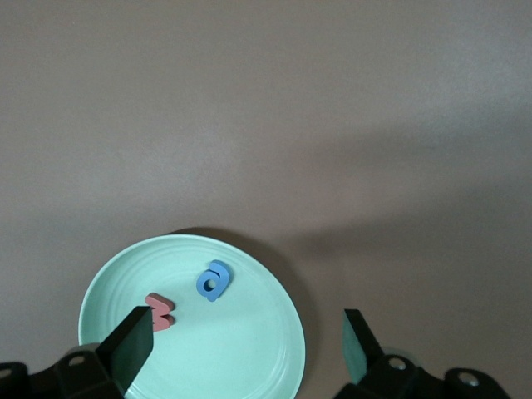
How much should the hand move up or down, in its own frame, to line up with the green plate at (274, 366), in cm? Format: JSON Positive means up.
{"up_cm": -9.6}

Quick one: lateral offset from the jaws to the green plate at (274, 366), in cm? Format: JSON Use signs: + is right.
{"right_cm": 1.6}

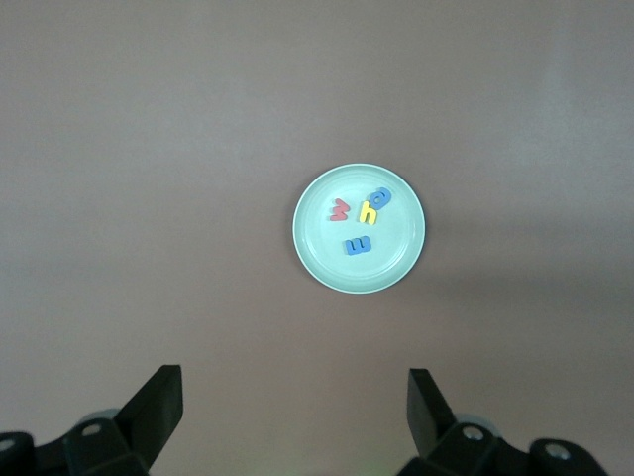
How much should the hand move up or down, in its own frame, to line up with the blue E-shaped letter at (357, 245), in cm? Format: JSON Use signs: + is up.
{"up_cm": 1.8}

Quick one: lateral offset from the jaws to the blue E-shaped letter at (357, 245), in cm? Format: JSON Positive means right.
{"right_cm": 6.8}

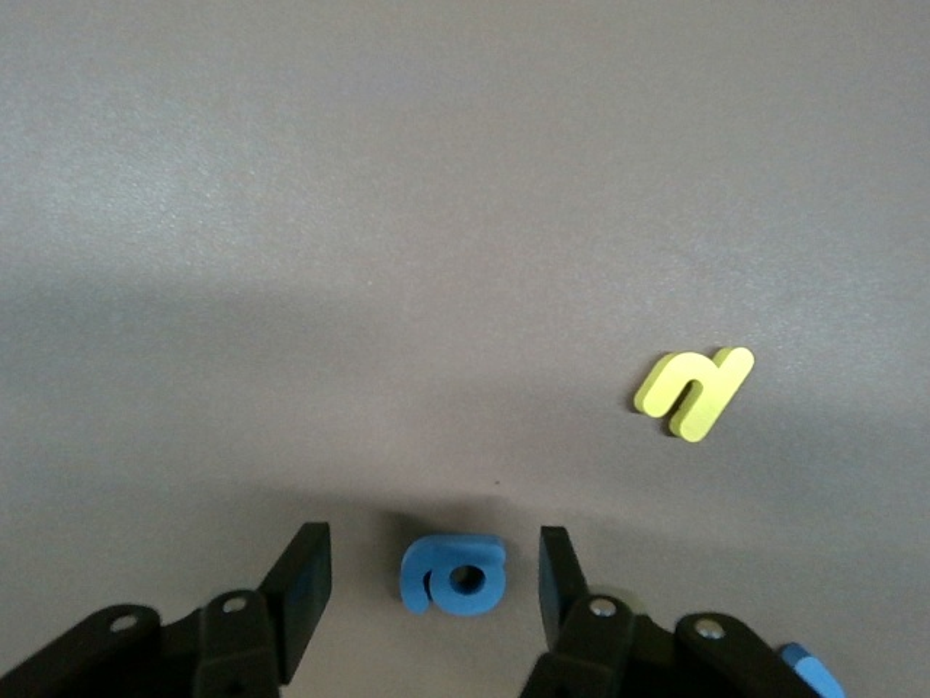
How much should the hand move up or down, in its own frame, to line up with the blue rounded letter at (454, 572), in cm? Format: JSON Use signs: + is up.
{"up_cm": -1.0}

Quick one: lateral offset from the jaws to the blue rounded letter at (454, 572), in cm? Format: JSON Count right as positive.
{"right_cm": 0.5}

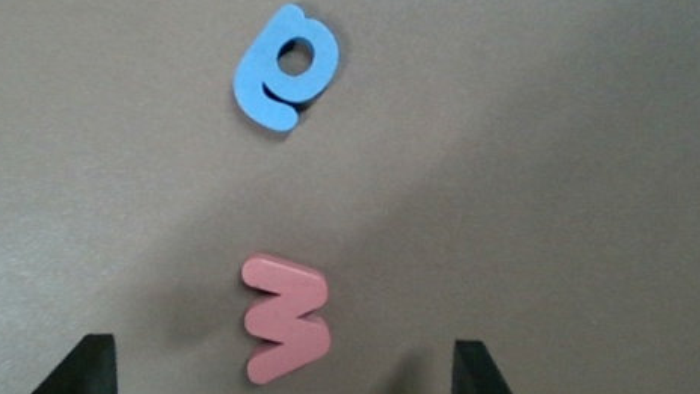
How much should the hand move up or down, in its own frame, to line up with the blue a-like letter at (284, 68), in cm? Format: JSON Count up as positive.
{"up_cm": 8.4}

